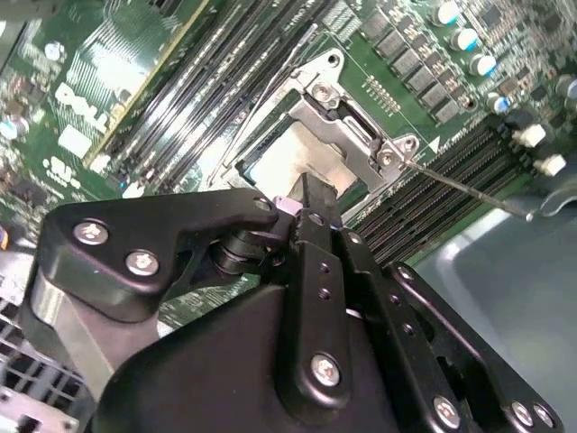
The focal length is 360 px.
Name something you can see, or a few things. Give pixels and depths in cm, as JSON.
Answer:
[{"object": "thin socket lever", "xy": [460, 186], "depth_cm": 18.7}]

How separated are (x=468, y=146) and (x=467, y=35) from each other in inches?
2.08

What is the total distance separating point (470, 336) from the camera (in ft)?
0.34

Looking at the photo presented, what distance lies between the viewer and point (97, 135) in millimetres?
178

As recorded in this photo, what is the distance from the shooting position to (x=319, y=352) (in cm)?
6.8

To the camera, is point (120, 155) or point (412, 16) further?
point (120, 155)

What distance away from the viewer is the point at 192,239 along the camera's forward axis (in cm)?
9.3

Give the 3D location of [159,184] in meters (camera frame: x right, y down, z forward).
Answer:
(-0.067, -0.015, 0.186)

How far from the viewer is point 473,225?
202 millimetres

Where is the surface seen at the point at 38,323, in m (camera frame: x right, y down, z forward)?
(-0.053, 0.023, 0.075)

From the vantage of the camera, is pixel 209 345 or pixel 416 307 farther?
pixel 416 307

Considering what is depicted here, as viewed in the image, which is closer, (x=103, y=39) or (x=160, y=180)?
(x=103, y=39)

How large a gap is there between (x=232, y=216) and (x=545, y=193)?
16.6 centimetres

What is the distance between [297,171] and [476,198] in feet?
0.32

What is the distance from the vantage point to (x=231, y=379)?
2.45 inches

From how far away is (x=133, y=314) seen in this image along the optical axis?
6.9 centimetres

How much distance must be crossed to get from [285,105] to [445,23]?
76 mm

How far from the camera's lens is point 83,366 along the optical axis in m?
0.07
